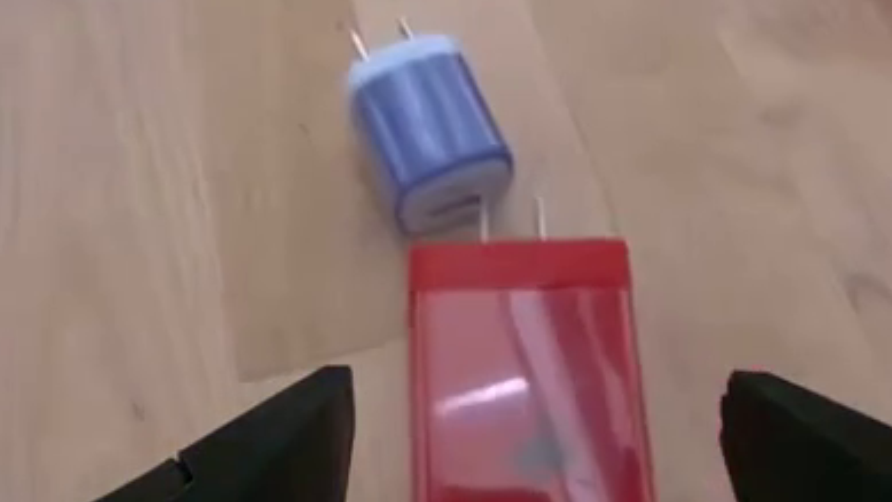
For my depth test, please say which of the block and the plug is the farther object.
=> The plug.
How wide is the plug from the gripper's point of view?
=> 2.9 cm.
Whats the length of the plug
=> 4.4 cm.
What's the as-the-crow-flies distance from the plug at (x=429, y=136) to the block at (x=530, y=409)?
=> 6.1 cm.
